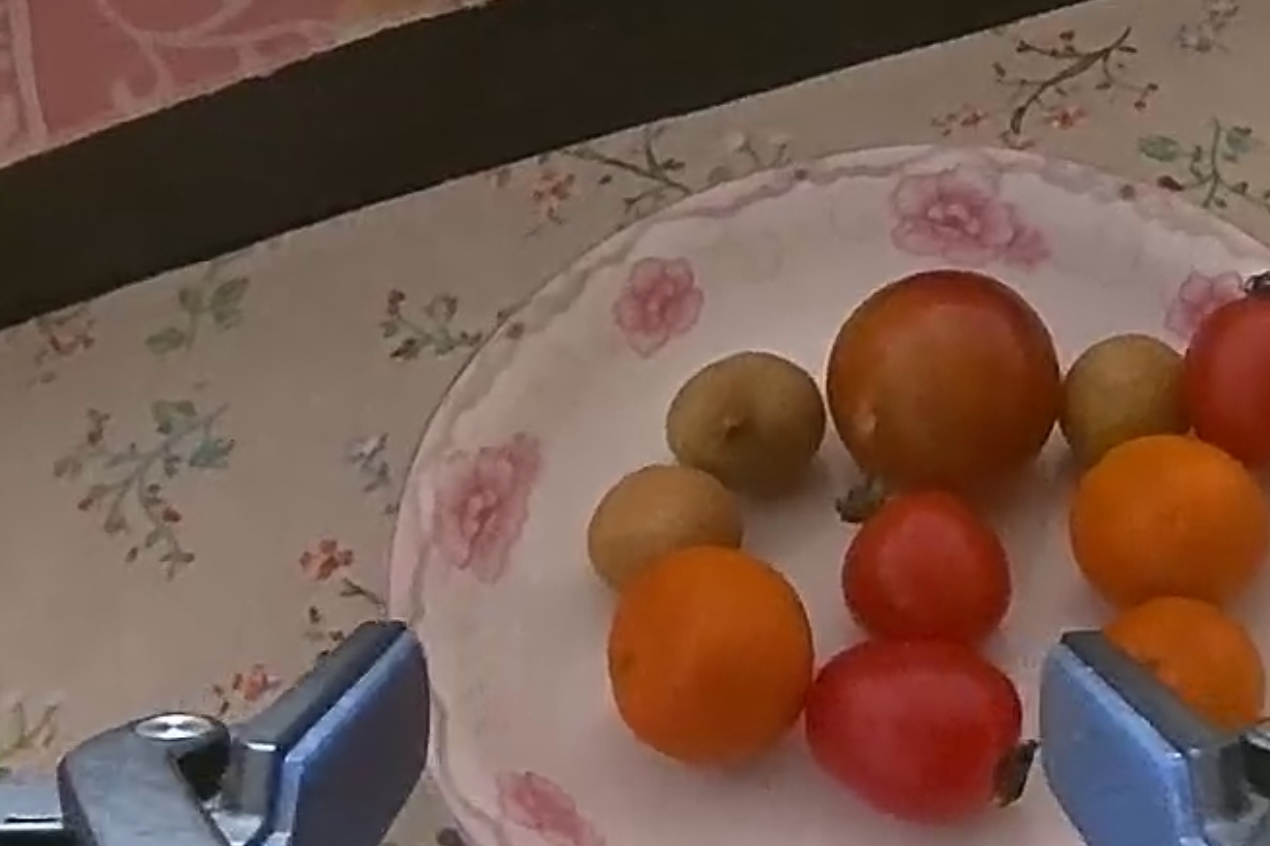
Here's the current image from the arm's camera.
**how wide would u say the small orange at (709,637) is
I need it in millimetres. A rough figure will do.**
around 33 mm

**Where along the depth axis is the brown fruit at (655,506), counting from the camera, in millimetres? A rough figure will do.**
around 252 mm

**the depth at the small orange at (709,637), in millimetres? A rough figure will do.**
around 228 mm

